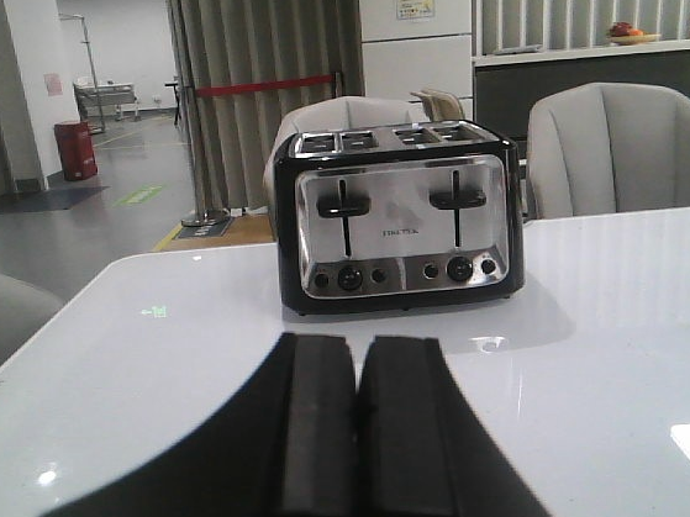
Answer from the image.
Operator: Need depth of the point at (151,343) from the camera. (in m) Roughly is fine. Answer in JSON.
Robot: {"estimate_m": 0.63}
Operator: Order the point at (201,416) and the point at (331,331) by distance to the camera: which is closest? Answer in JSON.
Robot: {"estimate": "point at (201,416)"}
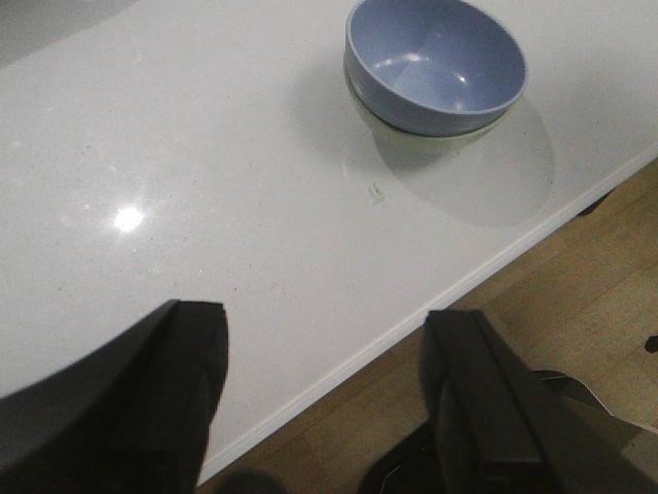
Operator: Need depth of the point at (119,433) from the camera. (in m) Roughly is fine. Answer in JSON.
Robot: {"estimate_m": 0.08}
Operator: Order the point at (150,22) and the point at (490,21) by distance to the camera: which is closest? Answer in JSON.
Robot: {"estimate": "point at (490,21)"}
